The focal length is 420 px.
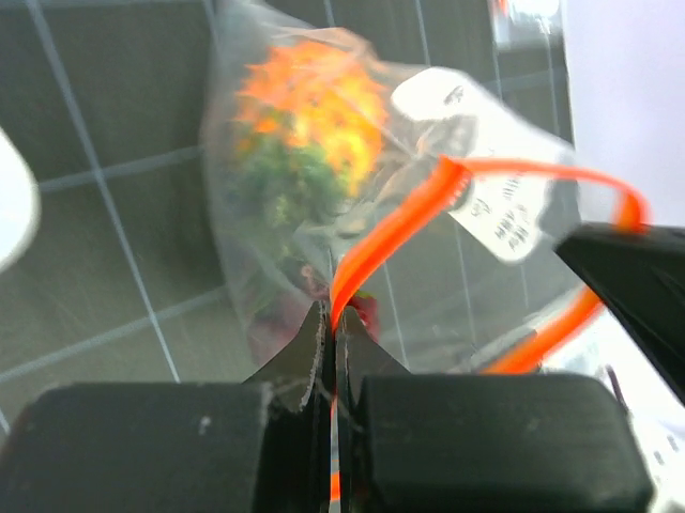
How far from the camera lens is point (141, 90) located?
0.950 ft

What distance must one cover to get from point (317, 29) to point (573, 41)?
37.9 cm

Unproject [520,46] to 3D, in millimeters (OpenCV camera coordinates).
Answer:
(208, -250, 489)

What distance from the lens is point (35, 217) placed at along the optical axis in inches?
10.46

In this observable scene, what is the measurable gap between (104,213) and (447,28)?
0.37 meters

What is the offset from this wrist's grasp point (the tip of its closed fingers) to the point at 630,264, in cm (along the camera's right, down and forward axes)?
(11.2, -1.6, 0.8)

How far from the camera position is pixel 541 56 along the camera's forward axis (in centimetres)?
51.0

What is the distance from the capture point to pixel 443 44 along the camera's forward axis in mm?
428

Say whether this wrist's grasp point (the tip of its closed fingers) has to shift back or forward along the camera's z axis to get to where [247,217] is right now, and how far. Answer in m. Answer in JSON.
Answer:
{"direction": "forward", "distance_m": 0.185}

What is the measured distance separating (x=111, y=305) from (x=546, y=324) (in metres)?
0.53

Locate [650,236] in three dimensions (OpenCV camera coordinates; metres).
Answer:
(0.112, -0.008, 0.152)

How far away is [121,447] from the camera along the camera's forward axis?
0.100ft

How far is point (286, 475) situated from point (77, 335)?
0.30m

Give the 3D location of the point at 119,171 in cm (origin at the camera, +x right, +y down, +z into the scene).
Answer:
(-15.5, -6.0, 28.8)

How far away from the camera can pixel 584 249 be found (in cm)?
16.8

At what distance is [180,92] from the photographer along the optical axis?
0.994 ft

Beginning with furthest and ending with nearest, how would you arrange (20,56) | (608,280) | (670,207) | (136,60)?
(670,207)
(136,60)
(20,56)
(608,280)

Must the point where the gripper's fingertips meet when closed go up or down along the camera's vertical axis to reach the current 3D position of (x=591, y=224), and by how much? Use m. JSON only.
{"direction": "up", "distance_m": 0.032}

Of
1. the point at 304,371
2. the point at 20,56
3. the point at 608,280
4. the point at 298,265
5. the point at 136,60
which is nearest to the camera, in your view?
the point at 304,371

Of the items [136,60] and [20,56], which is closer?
[20,56]

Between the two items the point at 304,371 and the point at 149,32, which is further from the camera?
the point at 149,32

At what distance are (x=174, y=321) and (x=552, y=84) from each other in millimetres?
522

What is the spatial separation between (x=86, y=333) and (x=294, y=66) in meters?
0.25

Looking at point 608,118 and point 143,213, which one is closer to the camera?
point 143,213

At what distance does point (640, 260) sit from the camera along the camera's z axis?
0.507 feet

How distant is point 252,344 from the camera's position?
0.35 meters

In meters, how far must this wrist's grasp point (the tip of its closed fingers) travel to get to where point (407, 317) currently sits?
0.30
